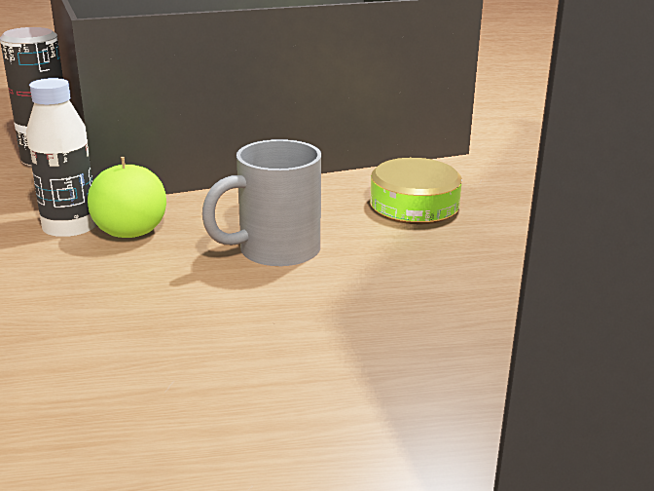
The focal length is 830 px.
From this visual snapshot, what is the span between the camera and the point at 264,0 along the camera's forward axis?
1058 mm

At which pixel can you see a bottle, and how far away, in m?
(59, 160), 0.694 m

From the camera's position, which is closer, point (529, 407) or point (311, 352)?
point (529, 407)

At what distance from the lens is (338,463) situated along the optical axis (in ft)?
1.553

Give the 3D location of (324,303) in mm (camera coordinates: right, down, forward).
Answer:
(-2, 44, 629)

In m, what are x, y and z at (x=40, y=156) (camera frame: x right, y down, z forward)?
(-0.237, -0.074, 0.693)

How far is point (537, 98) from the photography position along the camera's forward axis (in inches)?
43.24

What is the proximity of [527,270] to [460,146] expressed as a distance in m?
0.609

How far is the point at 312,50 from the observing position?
79.5cm

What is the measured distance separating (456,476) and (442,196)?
1.079 feet

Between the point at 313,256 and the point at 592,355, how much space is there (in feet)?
1.304

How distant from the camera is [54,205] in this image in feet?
2.334

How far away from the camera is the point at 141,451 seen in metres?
0.482

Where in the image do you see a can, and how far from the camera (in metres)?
(416, 190), 0.736 metres

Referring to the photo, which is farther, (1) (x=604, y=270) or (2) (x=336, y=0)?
(2) (x=336, y=0)

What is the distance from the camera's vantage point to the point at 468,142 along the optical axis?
90.5cm

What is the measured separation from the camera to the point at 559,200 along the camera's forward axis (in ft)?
0.964

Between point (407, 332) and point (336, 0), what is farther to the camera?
point (336, 0)

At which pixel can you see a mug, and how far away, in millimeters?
(272, 203), 654 millimeters

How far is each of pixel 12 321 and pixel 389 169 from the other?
0.358 m
